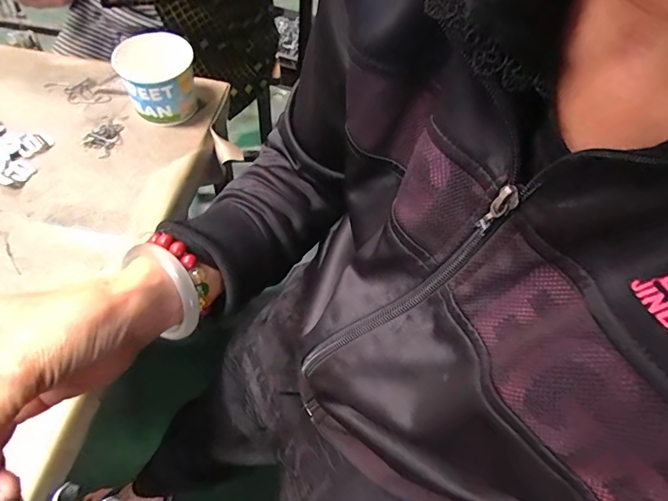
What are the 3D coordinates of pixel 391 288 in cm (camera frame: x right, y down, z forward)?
(3.2, 2.2, 24.3)

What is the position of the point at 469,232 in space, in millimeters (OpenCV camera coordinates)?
(64, -8, 209)

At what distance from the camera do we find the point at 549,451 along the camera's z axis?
168 mm

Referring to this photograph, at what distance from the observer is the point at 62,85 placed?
0.556 metres

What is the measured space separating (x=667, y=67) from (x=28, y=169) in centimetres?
57.4

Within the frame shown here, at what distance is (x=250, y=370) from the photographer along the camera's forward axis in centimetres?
49.1

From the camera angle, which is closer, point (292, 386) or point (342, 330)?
point (342, 330)

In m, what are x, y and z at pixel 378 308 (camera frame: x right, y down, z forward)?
(0.025, 0.033, 0.244)

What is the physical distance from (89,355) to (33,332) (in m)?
0.026

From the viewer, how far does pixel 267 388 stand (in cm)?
45.5

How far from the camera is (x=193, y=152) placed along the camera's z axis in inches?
20.58

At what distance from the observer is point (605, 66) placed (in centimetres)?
16.1

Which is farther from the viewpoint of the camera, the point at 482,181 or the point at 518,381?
the point at 482,181

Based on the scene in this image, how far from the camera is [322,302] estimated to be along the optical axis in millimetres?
298

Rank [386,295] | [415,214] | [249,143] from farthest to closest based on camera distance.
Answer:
[249,143] → [386,295] → [415,214]

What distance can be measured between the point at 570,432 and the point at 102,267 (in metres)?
0.458

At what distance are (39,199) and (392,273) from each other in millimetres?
428

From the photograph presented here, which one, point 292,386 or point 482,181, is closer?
point 482,181

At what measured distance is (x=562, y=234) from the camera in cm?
17.3

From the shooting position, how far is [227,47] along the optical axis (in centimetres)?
78.1

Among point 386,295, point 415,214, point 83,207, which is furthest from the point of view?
point 83,207

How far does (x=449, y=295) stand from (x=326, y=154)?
0.490ft

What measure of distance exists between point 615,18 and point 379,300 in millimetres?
158
